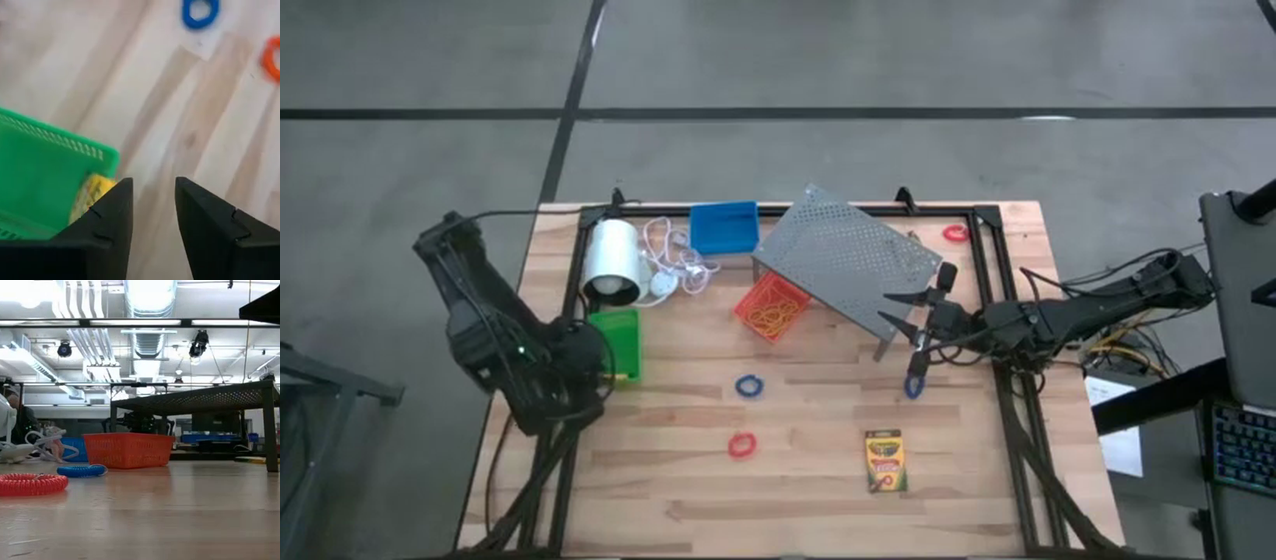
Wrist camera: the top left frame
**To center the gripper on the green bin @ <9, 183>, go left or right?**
Left!

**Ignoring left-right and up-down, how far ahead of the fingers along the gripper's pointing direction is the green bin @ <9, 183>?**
The green bin @ <9, 183> is 5.7in ahead.

